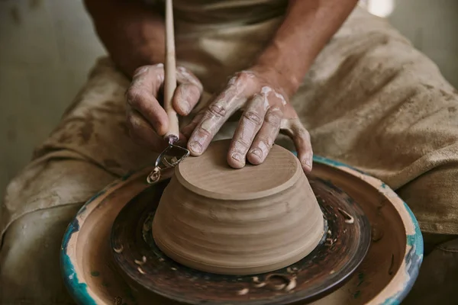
lens-to-clay pot at (238, 213) distance (centimetres): 74.5
the clay pot at (238, 213) width estimate (centimetres): 17.0
